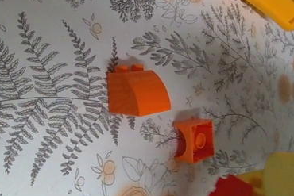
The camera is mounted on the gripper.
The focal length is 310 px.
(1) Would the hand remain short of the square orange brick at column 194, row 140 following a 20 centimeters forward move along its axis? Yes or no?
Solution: No.
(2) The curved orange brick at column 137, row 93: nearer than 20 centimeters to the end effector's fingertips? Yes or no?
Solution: Yes.
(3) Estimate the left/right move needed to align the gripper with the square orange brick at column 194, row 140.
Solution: For the square orange brick at column 194, row 140: 7.1 centimeters right.
